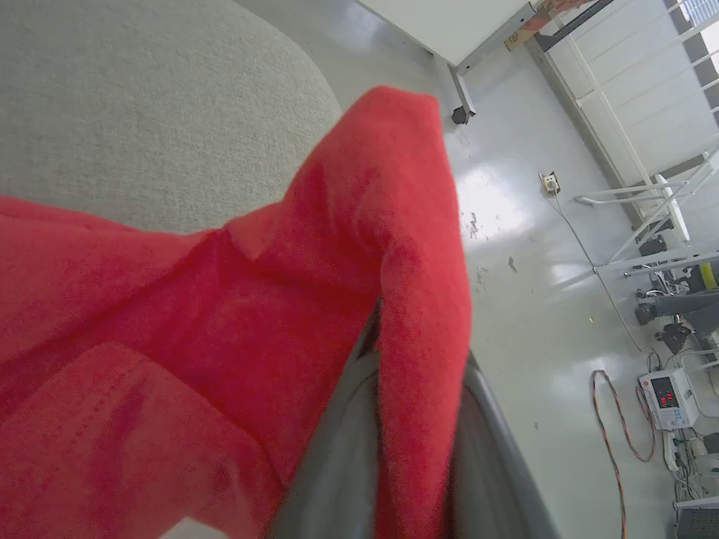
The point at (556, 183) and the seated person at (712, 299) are 130 cm apart.
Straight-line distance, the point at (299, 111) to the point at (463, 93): 112 cm.
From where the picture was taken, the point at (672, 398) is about 174 cm away.
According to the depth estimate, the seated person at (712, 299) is 199 cm from the camera.
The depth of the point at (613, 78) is 237 cm.
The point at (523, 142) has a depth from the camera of 168 cm.
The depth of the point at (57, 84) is 17 cm.
